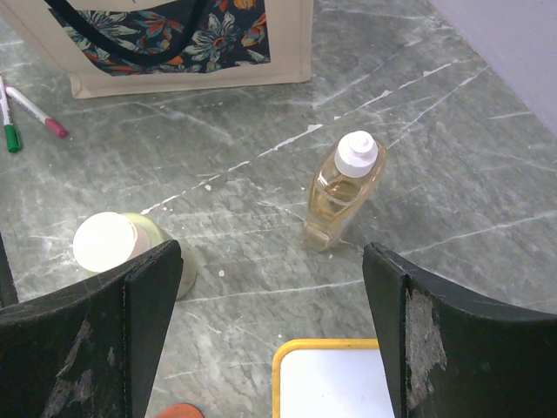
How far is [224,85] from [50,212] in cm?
28.6

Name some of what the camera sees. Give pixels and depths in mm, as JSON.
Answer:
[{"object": "pale green bottle", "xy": [113, 248], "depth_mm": 257}, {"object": "amber bottle", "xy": [344, 187], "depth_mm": 274}]

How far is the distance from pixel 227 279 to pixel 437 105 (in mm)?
373

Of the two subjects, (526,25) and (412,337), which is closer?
(412,337)

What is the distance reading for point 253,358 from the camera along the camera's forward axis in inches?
14.71

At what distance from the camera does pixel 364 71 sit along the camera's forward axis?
50.3cm

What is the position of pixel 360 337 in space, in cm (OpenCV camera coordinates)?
(8.4, 14.6, 38.0)

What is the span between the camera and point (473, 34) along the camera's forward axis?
0.51m

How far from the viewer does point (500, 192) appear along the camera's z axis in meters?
0.44

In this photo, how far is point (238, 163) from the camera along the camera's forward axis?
45.3 cm

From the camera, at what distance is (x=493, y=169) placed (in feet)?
1.47

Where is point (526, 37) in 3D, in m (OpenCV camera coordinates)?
(0.317, -0.222, 0.443)

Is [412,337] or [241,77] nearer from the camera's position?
[412,337]

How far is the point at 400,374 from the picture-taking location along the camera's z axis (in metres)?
0.11

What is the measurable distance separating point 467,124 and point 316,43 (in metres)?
0.25

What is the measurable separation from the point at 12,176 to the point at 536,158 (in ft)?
2.30

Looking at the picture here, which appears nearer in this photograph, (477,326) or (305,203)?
(477,326)

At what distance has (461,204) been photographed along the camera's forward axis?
43.3 cm
